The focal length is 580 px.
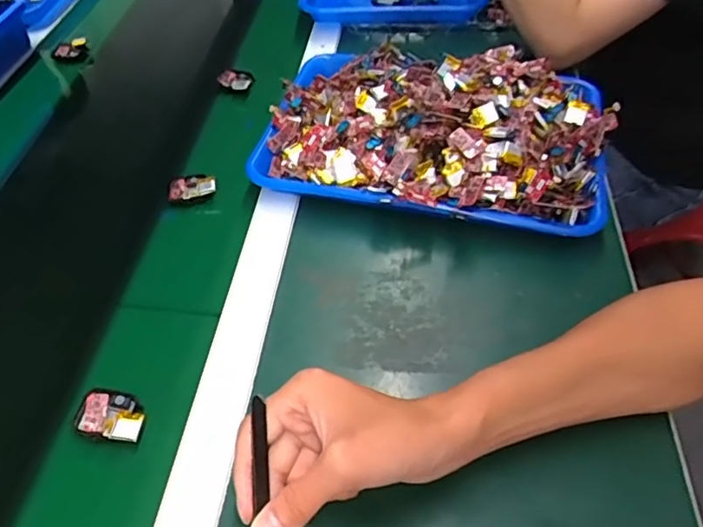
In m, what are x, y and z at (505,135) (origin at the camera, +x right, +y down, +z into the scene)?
(0.135, -0.113, 0.522)

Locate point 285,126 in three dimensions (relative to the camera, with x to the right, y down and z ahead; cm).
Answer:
(-6.8, -14.2, 59.4)

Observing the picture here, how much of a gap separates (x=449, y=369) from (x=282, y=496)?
17.2 cm

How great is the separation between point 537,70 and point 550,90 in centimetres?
4.9

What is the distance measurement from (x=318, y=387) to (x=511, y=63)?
1.365ft

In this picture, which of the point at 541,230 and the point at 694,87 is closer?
the point at 541,230

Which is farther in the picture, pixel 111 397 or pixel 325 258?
pixel 325 258

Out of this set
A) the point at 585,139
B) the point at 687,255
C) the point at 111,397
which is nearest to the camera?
the point at 111,397

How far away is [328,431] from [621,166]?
0.703 metres

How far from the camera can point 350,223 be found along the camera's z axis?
561 mm

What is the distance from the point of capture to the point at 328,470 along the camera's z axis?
0.310 m

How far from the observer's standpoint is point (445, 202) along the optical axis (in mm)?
515

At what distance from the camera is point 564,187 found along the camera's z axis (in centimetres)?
52.8

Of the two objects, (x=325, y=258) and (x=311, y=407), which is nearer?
(x=311, y=407)

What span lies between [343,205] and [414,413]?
0.896 feet

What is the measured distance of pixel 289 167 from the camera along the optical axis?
565mm

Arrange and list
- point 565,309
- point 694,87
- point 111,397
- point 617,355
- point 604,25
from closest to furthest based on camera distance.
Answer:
1. point 617,355
2. point 111,397
3. point 565,309
4. point 604,25
5. point 694,87

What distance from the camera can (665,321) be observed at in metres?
0.391

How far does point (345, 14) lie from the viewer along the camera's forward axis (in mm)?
771

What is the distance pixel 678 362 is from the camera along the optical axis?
1.287ft

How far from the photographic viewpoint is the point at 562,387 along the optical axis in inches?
14.40

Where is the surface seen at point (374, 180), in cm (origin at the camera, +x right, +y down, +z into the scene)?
(2.0, -7.7, 54.0)

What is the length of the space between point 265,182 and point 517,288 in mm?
249
